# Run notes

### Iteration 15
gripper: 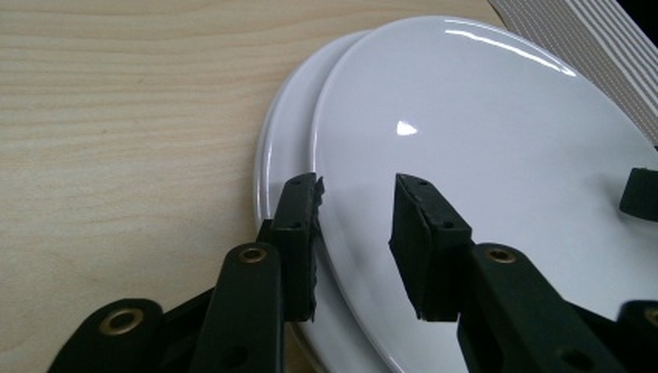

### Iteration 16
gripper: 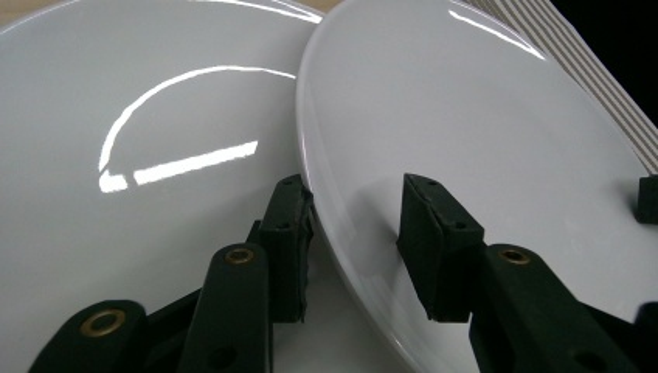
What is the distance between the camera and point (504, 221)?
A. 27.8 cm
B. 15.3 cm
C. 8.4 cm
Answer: B
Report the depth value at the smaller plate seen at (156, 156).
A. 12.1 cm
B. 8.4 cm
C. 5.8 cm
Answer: A
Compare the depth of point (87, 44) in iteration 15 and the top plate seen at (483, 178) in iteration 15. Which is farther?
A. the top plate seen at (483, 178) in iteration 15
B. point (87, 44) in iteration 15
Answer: A
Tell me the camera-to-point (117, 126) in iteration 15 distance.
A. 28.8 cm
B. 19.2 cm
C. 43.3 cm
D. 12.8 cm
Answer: D
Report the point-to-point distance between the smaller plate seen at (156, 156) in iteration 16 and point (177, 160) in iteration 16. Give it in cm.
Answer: 0.7 cm
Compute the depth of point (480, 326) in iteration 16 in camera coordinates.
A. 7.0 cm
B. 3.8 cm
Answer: A
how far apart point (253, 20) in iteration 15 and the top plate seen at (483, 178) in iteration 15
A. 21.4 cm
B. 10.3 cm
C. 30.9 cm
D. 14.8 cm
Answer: D
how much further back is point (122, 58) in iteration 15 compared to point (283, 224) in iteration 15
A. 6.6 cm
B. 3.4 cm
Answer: A
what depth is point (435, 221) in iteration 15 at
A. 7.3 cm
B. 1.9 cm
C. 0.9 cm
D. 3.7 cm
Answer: A
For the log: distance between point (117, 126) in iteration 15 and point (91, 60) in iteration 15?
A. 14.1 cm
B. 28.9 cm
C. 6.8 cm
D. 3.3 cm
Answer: D
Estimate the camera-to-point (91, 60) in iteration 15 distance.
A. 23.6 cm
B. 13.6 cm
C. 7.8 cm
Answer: B
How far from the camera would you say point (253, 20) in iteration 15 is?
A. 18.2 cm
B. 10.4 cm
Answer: A
